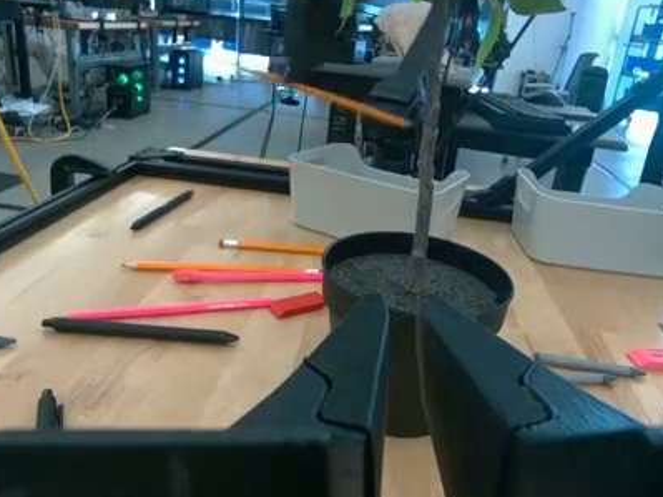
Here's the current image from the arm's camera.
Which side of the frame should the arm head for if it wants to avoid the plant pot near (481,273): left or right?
left
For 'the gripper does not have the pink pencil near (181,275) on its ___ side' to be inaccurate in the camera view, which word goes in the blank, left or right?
left
